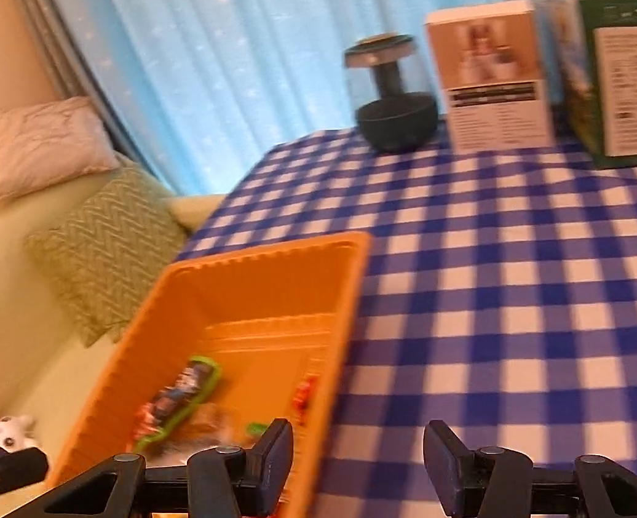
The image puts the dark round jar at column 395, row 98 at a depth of 65.1 centimeters.
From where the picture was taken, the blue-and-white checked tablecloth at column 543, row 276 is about 36.1 centimeters away.
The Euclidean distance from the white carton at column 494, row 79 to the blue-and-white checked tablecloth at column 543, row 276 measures 29.3 centimeters.
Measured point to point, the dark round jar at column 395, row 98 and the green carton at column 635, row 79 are 34.8 centimeters apart.
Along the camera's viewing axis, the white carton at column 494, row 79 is 52.2 centimeters out.
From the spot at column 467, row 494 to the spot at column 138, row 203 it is 135.0 centimeters.
